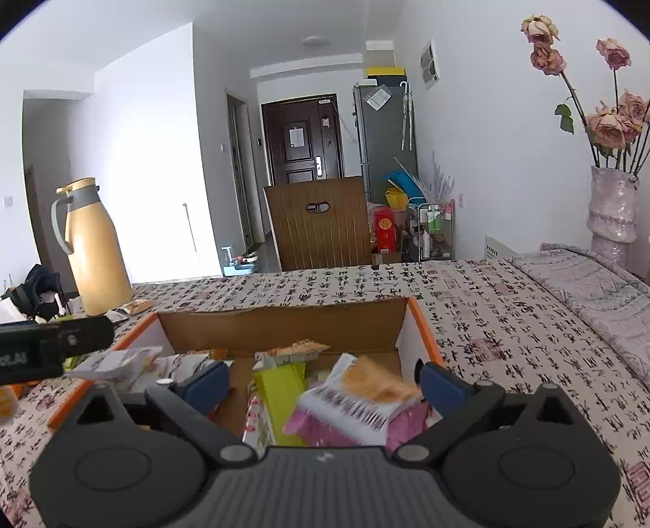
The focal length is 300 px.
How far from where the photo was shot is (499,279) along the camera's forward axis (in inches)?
20.22

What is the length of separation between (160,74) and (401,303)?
3.172 metres

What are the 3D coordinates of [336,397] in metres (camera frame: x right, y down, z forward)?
(0.007, 0.069, 0.192)

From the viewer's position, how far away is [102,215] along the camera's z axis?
530mm

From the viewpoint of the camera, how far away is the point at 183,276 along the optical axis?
2828 mm

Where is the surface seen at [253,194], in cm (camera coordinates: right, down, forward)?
(-97.3, -133.3, 383.9)

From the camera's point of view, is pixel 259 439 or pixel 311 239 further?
pixel 311 239

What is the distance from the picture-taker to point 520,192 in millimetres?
1005

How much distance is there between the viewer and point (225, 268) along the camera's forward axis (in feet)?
9.258

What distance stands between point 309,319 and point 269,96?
4825 millimetres

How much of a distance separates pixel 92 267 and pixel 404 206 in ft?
7.937

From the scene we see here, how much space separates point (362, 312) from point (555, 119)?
0.967 m

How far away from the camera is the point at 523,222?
1.015 meters

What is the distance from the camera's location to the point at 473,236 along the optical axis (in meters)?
1.579

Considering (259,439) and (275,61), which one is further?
(275,61)

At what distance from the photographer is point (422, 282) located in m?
0.540

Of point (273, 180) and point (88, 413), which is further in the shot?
point (273, 180)

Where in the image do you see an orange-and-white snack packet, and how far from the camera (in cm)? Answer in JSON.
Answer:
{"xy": [358, 396], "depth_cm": 19.1}
